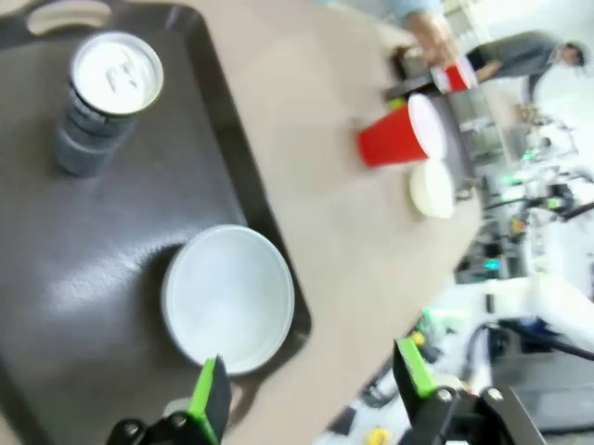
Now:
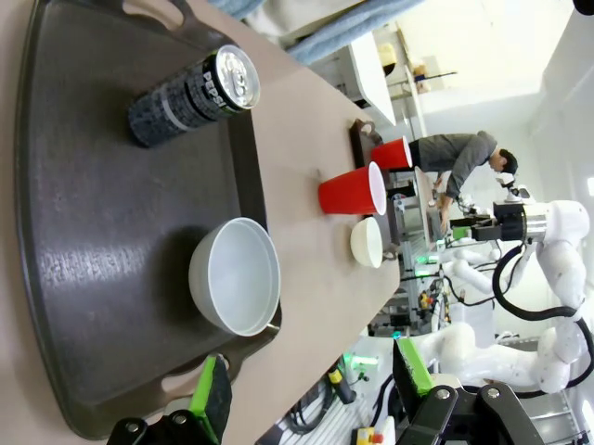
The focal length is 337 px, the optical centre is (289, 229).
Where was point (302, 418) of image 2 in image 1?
[377, 391]
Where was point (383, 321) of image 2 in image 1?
[477, 250]
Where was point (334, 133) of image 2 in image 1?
[371, 68]
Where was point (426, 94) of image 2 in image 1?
[481, 3]
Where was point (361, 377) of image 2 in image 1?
[449, 331]
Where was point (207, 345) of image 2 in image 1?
hidden
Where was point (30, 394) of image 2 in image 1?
out of view
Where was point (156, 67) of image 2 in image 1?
hidden
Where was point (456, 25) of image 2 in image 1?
out of view
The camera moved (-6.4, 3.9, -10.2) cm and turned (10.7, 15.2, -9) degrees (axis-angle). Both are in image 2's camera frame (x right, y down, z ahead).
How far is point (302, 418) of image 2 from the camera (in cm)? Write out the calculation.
Same point in image 1: (377, 391)
Lens distortion: too large to triangulate
Estimated depth ≈ 69.4 cm
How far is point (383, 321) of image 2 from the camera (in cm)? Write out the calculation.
Same point in image 1: (477, 250)
Lens distortion: too large to triangulate
Estimated depth ≈ 255.1 cm
